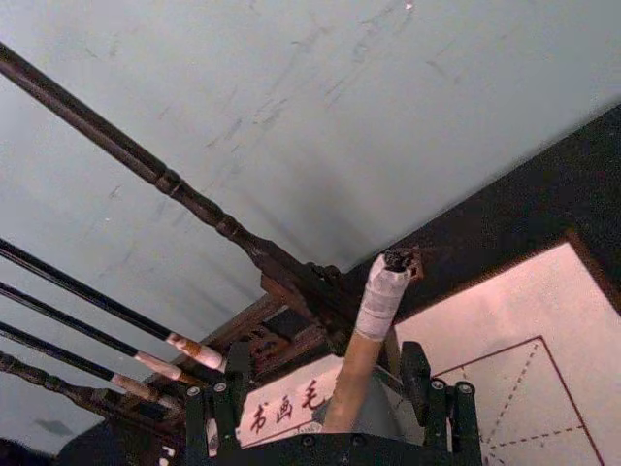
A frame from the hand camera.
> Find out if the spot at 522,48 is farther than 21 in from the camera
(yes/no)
No.
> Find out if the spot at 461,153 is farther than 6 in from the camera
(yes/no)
Yes.
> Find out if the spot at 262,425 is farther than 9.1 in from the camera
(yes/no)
Yes.
